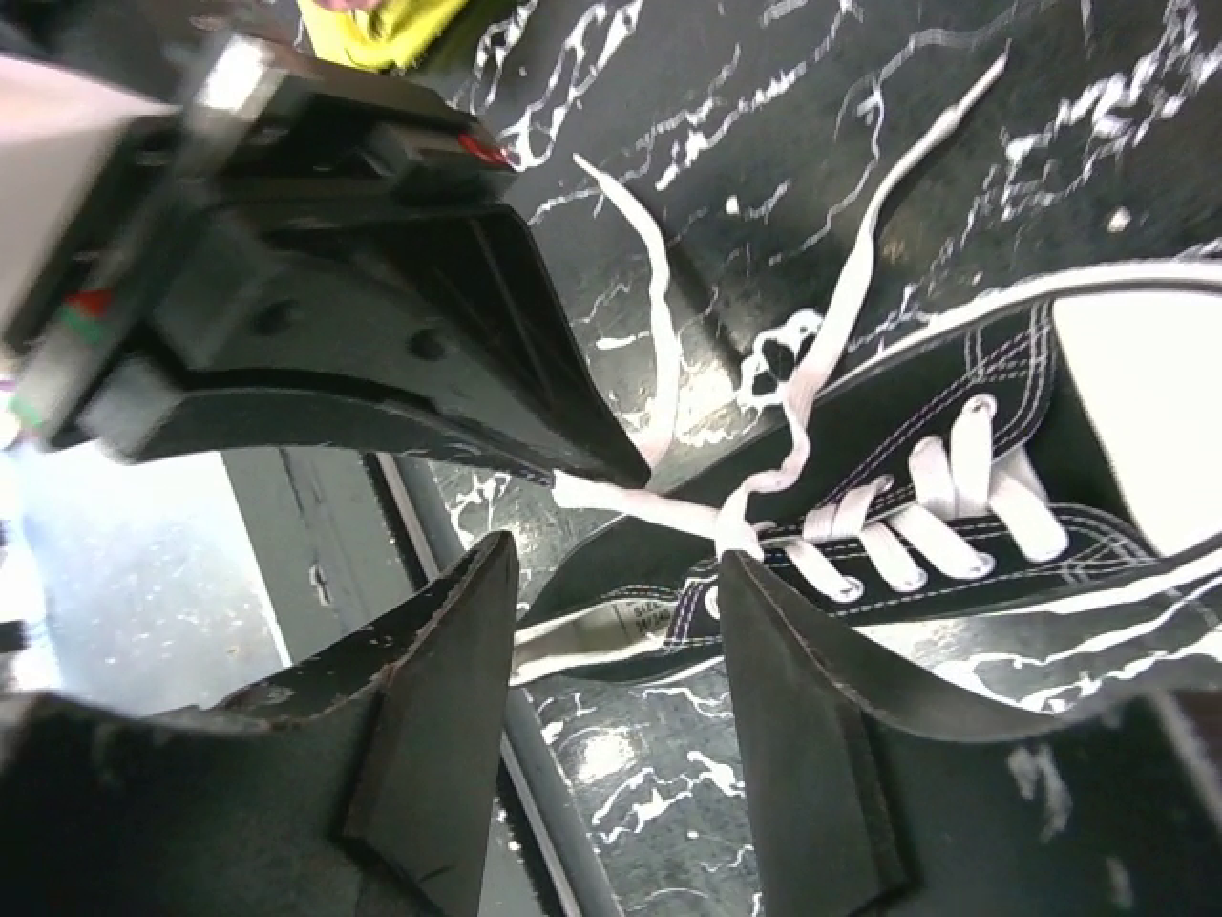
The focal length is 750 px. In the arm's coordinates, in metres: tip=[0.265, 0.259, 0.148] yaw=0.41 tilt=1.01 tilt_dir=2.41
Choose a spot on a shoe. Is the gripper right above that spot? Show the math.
Shoe: at (1016, 463)
Going straight down, the gripper lands at: (770, 535)
Gap right in the image: about 0.063 m
Gap up in the image: about 0.020 m
Image right, in the arm's axes = (cos(yaw), sin(yaw)) = (cos(0.41), sin(0.41)) = (0.917, 0.399)
Image up, in the arm's axes = (-sin(yaw), cos(yaw)) = (-0.399, 0.917)
Move = gap right * image right + gap up * image up = 0.063 * (0.917, 0.399) + 0.020 * (-0.399, 0.917) = (0.050, 0.043) m
Goal = tip + move = (0.265, 0.259) + (0.050, 0.043) = (0.315, 0.302) m
Length of the move = sqrt(0.050^2 + 0.043^2) = 0.066 m
Lined up (within 0.02 m)? 0.066 >= 0.02, so no
